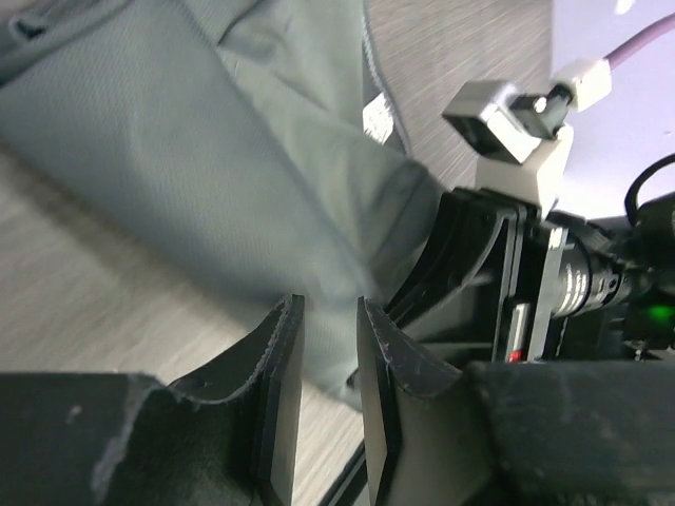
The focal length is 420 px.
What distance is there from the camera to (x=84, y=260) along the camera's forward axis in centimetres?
13.3

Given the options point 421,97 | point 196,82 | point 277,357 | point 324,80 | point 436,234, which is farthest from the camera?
point 421,97

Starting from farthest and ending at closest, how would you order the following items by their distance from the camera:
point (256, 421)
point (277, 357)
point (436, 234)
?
point (436, 234), point (277, 357), point (256, 421)

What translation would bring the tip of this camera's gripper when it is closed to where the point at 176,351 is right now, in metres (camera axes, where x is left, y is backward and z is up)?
(0.061, -0.016, -0.020)

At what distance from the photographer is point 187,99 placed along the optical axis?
136 mm

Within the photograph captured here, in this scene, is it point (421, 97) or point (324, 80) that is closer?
point (324, 80)

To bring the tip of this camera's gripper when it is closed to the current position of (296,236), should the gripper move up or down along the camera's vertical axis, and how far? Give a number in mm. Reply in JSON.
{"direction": "up", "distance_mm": 26}

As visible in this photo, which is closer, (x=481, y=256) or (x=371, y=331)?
(x=371, y=331)

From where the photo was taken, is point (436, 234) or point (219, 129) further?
point (436, 234)

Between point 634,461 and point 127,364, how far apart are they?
157mm

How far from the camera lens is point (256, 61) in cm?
17.1

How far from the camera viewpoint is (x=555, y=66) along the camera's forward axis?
546 mm

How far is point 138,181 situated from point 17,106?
34 mm

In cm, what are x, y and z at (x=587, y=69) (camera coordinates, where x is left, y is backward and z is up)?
(-11.3, -18.5, 8.4)

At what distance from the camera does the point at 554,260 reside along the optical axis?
0.205 metres

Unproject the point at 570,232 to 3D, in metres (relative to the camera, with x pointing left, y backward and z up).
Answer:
(-0.129, -0.230, 0.013)

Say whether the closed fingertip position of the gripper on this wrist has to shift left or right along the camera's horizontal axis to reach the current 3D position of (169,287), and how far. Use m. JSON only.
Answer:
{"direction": "left", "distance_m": 0.062}

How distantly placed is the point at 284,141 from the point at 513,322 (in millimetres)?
149

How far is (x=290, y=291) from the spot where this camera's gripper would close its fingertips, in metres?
0.033

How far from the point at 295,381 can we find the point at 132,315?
7.2 centimetres

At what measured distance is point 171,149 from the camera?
13.2 centimetres

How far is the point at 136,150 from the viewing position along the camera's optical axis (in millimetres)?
124

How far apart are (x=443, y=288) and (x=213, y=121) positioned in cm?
14.5

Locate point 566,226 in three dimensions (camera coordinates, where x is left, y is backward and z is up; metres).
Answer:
(-0.127, -0.229, 0.016)

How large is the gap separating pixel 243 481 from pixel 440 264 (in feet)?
0.625

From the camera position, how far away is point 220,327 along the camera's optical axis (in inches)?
7.12

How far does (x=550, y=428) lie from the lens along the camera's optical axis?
3.1cm
